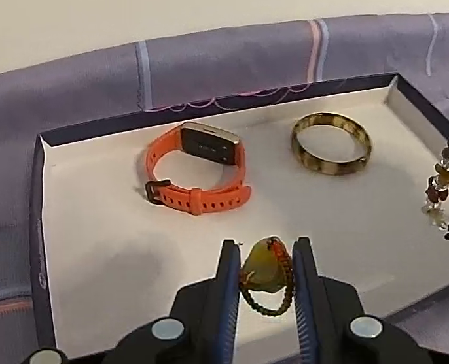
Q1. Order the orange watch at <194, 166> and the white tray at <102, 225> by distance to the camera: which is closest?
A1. the white tray

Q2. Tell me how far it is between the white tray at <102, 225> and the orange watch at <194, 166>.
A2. around 7.6cm

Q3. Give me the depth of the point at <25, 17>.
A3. around 27.3cm

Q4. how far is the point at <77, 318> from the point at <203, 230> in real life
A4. around 9.2cm

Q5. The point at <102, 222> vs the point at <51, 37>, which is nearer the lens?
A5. the point at <102, 222>

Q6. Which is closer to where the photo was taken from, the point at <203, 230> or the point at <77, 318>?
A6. the point at <77, 318>

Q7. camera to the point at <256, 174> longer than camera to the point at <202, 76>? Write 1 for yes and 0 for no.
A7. 0

